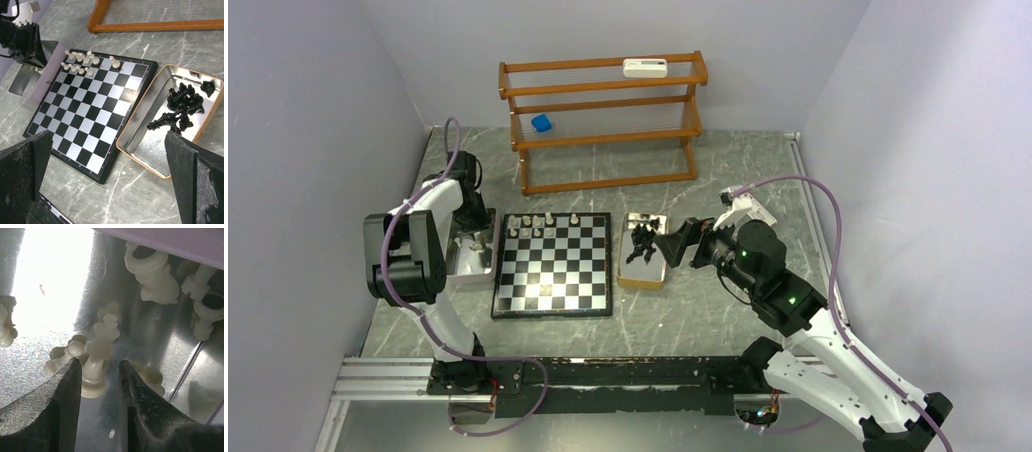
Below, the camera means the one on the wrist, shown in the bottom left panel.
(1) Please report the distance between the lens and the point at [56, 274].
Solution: roughly 14.6 centimeters
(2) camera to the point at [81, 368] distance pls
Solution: roughly 15.3 centimeters
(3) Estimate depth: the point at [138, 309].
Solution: roughly 15.3 centimeters
